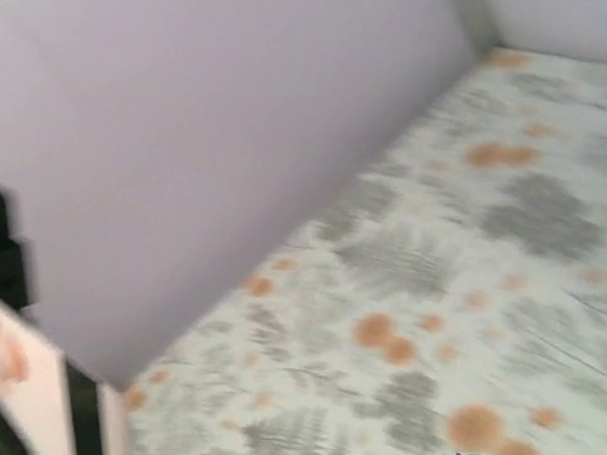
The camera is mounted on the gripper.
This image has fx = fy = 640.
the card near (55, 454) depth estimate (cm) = 12.7
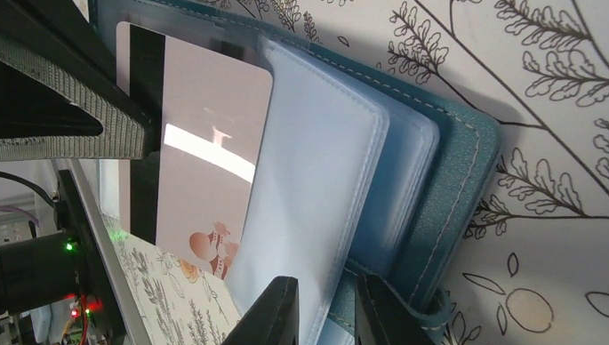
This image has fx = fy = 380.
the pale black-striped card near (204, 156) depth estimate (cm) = 12.8
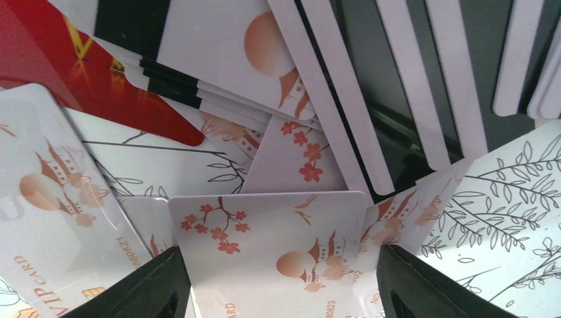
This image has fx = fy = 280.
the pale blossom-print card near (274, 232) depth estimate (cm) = 8.6
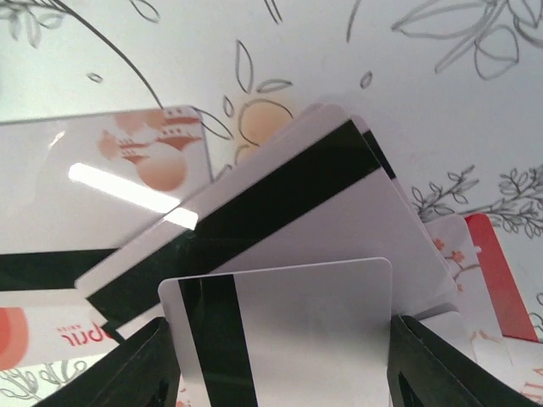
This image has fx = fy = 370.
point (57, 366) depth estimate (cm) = 12.3
